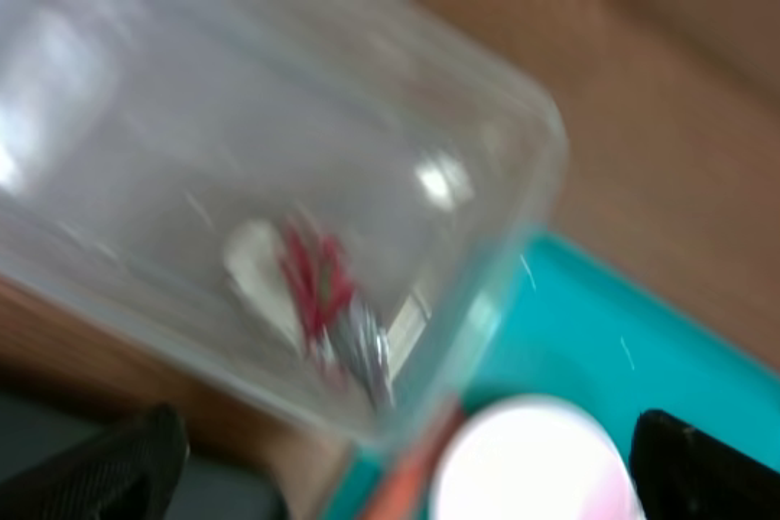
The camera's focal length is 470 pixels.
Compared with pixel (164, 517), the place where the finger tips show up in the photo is higher.
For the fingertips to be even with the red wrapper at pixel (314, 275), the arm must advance 19.3 cm.
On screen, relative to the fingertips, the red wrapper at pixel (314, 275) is higher.
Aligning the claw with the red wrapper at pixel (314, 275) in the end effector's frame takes 6.1 cm to the left and 6.7 cm down.
